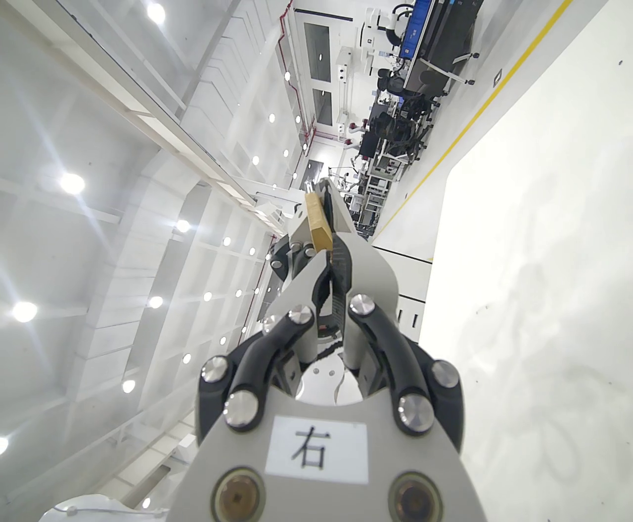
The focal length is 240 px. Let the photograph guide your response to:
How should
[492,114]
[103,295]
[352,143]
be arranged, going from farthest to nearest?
1. [352,143]
2. [103,295]
3. [492,114]

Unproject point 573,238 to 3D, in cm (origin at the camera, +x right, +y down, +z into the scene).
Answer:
(23.8, -0.7, 21.5)

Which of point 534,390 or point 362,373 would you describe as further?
point 534,390

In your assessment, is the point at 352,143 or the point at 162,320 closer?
the point at 162,320

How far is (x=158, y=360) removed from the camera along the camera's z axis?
12.222ft

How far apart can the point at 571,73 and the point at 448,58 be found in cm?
323.5

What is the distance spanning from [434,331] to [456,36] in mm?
3278

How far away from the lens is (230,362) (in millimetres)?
72

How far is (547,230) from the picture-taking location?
250mm

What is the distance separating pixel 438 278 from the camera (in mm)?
508

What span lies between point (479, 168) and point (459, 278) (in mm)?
206

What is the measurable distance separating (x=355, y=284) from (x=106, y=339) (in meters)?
4.141

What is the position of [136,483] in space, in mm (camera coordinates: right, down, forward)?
(-2743, 3503, 3033)

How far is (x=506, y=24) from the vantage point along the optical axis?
1893mm

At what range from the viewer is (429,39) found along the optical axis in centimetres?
243.7

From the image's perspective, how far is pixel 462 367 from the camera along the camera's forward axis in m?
0.349

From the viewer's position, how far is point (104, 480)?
2.968 metres
